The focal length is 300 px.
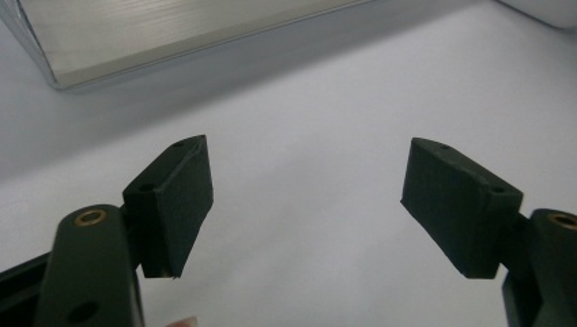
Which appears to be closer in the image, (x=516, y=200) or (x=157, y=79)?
(x=516, y=200)

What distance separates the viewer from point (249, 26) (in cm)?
21.7

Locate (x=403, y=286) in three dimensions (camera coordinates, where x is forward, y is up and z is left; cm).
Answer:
(16.1, -6.7, -6.3)

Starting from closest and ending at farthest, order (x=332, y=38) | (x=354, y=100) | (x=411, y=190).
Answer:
1. (x=411, y=190)
2. (x=354, y=100)
3. (x=332, y=38)

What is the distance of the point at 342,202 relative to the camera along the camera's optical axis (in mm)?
178

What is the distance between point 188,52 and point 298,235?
0.475 feet

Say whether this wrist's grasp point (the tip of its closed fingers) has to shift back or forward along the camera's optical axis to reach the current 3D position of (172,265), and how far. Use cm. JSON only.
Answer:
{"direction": "back", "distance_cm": 3.1}

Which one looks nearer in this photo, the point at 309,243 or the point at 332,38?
the point at 309,243

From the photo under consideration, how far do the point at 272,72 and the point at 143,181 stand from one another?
6.27 inches

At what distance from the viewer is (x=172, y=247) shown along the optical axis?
0.077 meters

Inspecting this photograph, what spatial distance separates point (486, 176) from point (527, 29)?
343mm

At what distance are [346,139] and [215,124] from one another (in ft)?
0.285

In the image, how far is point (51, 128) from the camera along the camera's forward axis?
165mm

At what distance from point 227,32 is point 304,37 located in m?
0.064

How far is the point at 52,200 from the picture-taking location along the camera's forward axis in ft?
0.483

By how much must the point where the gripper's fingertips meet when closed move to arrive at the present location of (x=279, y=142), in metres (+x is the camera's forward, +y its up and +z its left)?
(0.082, 0.009, 0.010)

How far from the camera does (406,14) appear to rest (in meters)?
0.284

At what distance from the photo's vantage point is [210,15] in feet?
0.685

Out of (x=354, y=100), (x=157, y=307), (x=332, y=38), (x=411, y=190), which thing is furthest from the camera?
(x=332, y=38)

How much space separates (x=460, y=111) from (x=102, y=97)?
0.259m

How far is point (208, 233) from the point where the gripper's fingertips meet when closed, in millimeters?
78

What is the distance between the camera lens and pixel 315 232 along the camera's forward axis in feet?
0.545

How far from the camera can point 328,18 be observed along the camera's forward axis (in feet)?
0.843

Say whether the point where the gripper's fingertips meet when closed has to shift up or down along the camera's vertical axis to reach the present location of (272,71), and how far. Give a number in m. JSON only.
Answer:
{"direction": "up", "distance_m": 0.063}

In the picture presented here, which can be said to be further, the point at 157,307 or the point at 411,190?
the point at 157,307

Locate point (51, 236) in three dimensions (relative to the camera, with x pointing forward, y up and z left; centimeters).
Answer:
(14.0, -3.5, 11.4)

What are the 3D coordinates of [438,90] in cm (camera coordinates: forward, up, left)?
(24.3, 6.0, -12.4)
